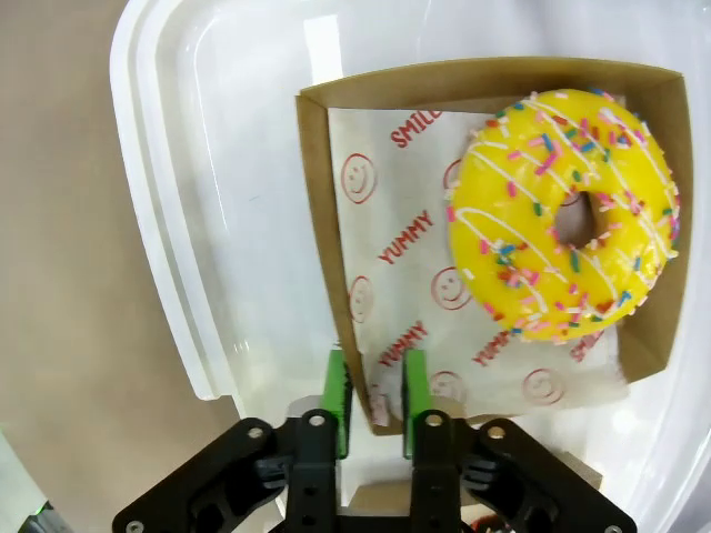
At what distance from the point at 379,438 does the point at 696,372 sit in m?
0.194

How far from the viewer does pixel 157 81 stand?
11.6 cm

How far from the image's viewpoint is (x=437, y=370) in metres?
0.163

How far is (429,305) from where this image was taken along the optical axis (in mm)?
159

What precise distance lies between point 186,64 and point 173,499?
0.135 metres

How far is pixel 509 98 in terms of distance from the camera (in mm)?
128

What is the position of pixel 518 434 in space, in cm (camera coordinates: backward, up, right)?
(-9.5, -4.2, 4.3)

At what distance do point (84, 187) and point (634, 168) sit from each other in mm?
224

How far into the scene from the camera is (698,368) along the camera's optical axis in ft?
0.564

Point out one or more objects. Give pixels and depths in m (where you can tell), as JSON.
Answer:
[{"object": "paper box", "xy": [322, 221], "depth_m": 0.136}, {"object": "yellow donut", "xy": [561, 221]}]

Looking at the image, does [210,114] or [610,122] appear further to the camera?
[210,114]

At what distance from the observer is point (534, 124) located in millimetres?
110

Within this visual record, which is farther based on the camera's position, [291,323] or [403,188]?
[291,323]

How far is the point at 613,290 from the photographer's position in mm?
123

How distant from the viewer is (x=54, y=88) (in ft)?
0.449

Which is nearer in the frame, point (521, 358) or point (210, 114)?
point (210, 114)

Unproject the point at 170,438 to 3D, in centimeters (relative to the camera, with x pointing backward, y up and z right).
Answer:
(-20.4, -9.5, -10.8)

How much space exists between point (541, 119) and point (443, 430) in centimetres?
9.7
